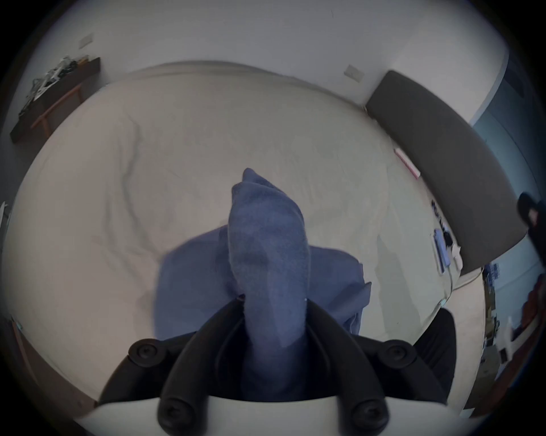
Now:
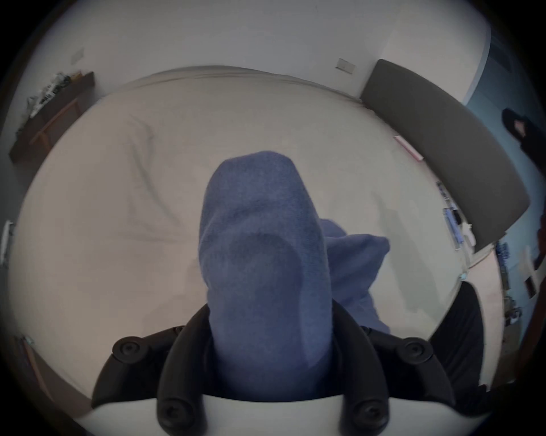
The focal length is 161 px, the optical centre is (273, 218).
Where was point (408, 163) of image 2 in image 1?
[405, 179]
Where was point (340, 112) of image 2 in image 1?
[340, 121]
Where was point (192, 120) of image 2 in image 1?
[180, 123]
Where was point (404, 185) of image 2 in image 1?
[397, 205]
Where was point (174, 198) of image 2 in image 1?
[148, 209]
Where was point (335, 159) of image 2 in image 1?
[322, 174]
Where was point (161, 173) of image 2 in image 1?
[140, 181]
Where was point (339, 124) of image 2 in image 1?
[336, 134]
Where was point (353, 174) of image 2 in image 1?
[339, 192]
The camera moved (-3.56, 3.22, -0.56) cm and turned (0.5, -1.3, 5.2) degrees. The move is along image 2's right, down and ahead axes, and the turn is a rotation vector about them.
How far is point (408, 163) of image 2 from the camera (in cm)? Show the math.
In image 1: (405, 179)
Lens distortion: too large to triangulate
Depth ≈ 52.2 cm
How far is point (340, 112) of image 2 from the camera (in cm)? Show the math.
In image 1: (340, 121)
Lens distortion: too large to triangulate
Depth ≈ 57.3 cm
